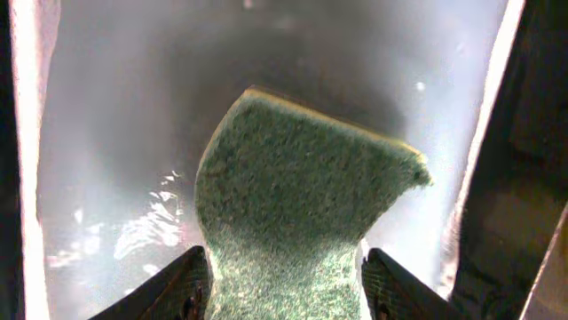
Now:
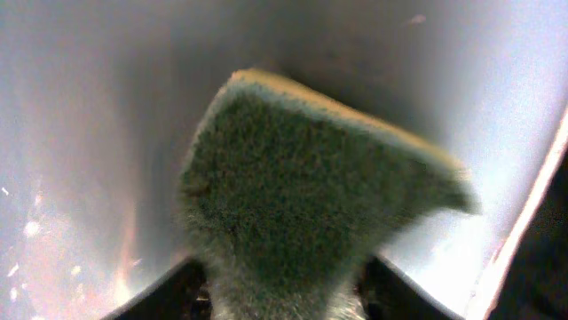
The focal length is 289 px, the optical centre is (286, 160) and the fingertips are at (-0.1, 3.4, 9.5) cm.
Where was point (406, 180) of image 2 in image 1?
[366, 161]
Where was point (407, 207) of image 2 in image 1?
[373, 184]
